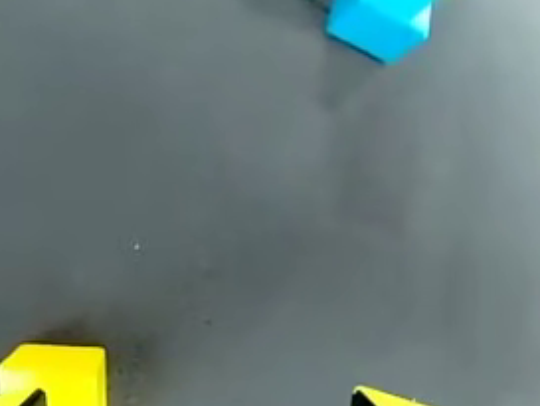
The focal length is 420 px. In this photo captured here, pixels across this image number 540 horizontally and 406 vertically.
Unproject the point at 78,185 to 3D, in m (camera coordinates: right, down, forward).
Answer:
(-0.063, -0.007, 0.127)

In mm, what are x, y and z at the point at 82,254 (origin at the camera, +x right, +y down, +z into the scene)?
(-62, 17, 127)

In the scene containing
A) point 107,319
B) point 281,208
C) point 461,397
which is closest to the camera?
point 107,319

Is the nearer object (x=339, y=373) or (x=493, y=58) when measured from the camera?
(x=339, y=373)

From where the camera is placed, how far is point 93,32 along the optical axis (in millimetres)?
131

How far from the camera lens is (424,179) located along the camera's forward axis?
0.17 m

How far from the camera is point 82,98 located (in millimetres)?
129

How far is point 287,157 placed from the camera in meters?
0.15

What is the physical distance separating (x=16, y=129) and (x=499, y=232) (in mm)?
212

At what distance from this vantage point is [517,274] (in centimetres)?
18.8

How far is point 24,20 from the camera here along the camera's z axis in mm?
123

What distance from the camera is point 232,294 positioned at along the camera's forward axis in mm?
142

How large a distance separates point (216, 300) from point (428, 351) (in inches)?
3.90

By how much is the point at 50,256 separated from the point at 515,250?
0.21 meters

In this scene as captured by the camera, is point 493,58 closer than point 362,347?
No

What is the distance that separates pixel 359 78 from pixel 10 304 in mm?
156

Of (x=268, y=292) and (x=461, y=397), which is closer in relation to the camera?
(x=268, y=292)

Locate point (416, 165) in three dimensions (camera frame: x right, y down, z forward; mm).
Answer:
(62, -16, 169)

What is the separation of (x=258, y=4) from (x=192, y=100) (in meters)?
0.05

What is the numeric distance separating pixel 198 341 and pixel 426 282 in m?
0.10

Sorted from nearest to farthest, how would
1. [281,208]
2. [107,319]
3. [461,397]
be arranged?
[107,319] → [281,208] → [461,397]

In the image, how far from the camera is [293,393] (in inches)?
5.79

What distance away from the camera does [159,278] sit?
0.440 ft
